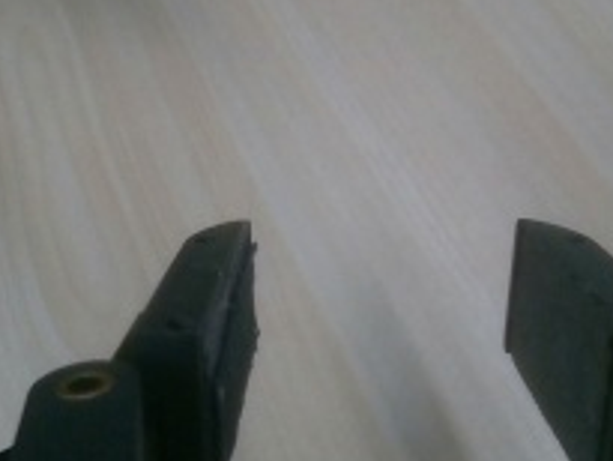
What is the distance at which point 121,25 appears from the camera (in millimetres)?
208

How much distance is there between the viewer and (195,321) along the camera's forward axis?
75 mm

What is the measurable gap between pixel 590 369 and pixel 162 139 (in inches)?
5.49

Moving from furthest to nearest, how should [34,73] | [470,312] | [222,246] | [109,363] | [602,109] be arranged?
1. [34,73]
2. [602,109]
3. [470,312]
4. [222,246]
5. [109,363]

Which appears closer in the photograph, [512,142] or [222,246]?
[222,246]

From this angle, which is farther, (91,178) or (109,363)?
(91,178)

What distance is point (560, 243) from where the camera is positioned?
9.1 cm

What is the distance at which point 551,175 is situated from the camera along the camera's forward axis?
16.8cm

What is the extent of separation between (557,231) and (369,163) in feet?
0.282

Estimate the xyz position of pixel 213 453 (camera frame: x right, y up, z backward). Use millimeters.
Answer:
(-10, -25, -74)

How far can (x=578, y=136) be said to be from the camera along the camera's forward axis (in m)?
0.173

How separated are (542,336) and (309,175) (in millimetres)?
96

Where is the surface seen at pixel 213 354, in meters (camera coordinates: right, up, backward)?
(-0.010, -0.014, -0.074)

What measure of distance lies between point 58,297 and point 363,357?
3.12 inches

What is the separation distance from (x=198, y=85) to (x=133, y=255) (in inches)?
2.22

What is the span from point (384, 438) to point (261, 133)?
0.089 metres

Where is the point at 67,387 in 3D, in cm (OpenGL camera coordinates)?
(-2.5, -1.6, -6.8)

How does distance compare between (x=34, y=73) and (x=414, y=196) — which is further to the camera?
(x=34, y=73)

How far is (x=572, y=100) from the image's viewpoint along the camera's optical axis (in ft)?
0.584

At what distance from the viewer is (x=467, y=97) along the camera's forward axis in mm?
182

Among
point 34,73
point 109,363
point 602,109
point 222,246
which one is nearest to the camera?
point 109,363

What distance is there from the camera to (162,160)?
0.183 meters

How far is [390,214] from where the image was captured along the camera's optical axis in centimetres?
16.8
